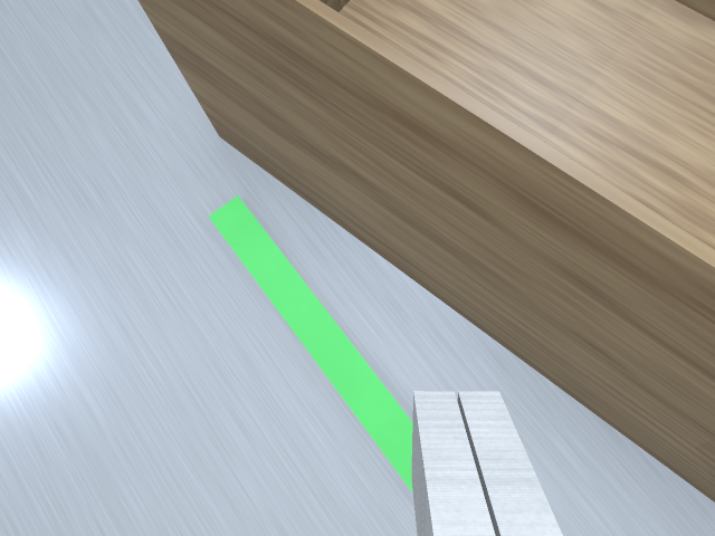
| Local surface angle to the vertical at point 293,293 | 90° |
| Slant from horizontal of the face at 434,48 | 0° |
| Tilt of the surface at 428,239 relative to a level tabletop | 90° |
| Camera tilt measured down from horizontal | 74° |
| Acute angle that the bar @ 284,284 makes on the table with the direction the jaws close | 52° |
